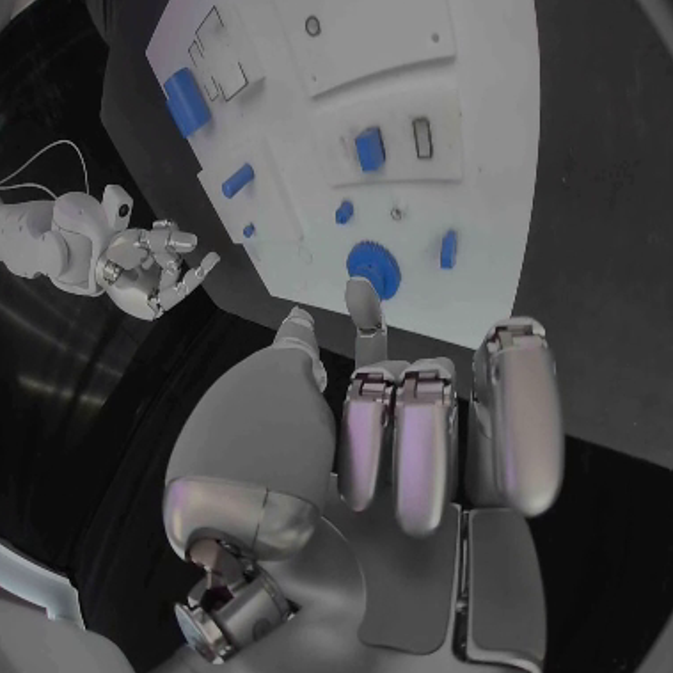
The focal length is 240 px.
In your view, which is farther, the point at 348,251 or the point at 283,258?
the point at 283,258

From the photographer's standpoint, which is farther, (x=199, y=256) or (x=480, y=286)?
(x=199, y=256)

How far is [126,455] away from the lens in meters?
0.876

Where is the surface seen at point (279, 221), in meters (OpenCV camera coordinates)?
(-0.066, -0.108, 0.261)

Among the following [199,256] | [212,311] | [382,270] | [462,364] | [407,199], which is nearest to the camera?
[407,199]

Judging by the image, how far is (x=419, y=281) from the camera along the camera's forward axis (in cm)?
23.1

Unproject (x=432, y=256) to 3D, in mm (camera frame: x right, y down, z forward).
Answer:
(87, -58, 204)

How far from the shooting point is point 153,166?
0.346 m

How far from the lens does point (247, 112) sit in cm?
19.0

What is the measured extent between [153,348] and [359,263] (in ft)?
4.065

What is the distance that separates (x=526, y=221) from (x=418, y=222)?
0.290ft

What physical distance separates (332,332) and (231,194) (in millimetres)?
241

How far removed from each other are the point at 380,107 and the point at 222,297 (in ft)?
1.895

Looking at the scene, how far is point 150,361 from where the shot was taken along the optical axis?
3.284 ft

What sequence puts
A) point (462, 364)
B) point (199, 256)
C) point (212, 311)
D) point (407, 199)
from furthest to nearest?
point (212, 311) → point (199, 256) → point (462, 364) → point (407, 199)

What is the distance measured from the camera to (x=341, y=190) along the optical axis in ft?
0.680

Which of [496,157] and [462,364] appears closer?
[496,157]

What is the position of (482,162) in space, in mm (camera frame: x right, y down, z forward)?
(98, -94, 127)

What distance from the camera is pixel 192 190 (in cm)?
34.0

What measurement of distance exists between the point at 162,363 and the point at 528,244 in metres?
1.424

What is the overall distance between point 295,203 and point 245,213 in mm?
80

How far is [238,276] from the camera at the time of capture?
0.459 metres

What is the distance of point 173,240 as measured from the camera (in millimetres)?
221
